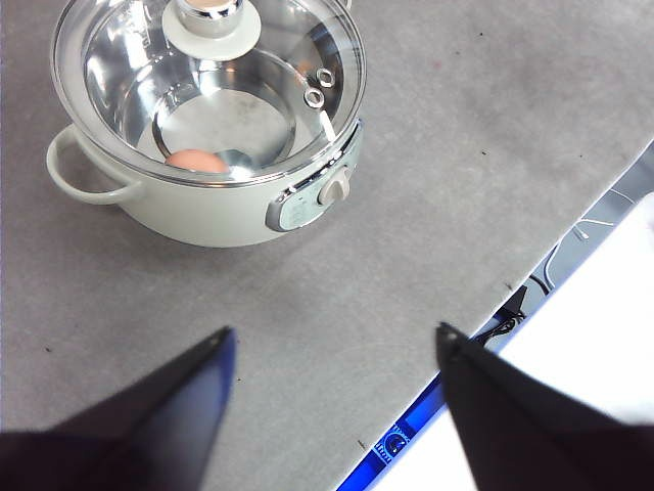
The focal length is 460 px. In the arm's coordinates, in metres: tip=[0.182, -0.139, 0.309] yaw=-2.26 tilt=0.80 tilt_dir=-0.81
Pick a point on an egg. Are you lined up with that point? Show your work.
Egg: at (200, 161)
Going straight down, the gripper lands at: (294, 422)
Error right in the image: about -0.085 m
Error up in the image: about 0.189 m
Image right, in the arm's axes = (cos(yaw), sin(yaw)) = (cos(-2.26), sin(-2.26)) = (-0.636, -0.772)
Image up, in the arm's axes = (-sin(yaw), cos(yaw)) = (0.772, -0.636)
Move = error right * image right + error up * image up = -0.085 * (-0.636, -0.772) + 0.189 * (0.772, -0.636) = (0.200, -0.055) m
Target = tip + move = (0.182, -0.139) + (0.200, -0.055) = (0.382, -0.194) m
Length of the move = sqrt(0.200^2 + (-0.055)^2) = 0.207 m
Lined up (within 0.02 m)? 0.207 >= 0.02, so no
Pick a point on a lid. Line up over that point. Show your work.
Lid: at (200, 92)
Going straight down, the gripper lands at: (294, 422)
Error right in the image: about -0.108 m
Error up in the image: about 0.322 m
Image right, in the arm's axes = (cos(yaw), sin(yaw)) = (cos(-2.26), sin(-2.26)) = (-0.636, -0.772)
Image up, in the arm's axes = (-sin(yaw), cos(yaw)) = (0.772, -0.636)
Move = error right * image right + error up * image up = -0.108 * (-0.636, -0.772) + 0.322 * (0.772, -0.636) = (0.317, -0.121) m
Target = tip + move = (0.182, -0.139) + (0.317, -0.121) = (0.499, -0.260) m
Length of the move = sqrt(0.317^2 + (-0.121)^2) = 0.339 m
Lined up before moving (within 0.02 m)? 0.339 >= 0.02, so no
